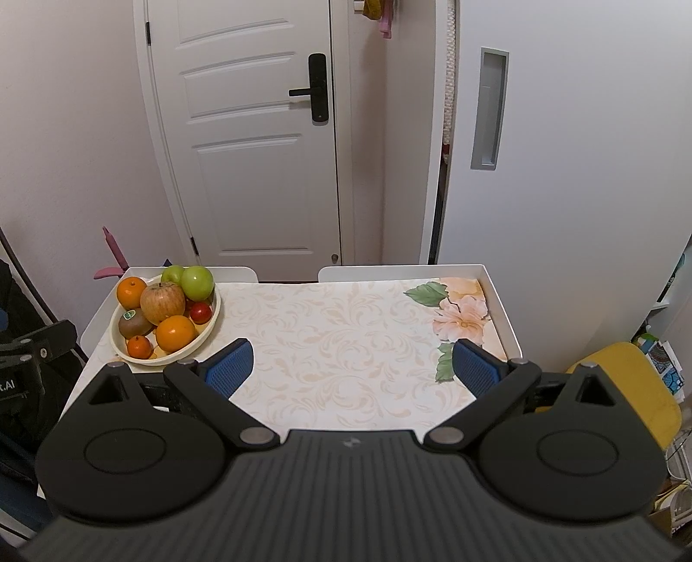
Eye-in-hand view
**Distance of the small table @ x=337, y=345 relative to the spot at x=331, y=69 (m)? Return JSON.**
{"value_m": 1.041}

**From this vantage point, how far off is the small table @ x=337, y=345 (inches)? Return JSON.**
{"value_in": 17.1}

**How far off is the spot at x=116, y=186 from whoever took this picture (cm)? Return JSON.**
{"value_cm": 97.4}

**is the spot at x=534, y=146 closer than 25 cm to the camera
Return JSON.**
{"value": false}

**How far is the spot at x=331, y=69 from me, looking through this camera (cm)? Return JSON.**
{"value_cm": 104.6}

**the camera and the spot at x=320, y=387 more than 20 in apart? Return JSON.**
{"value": false}

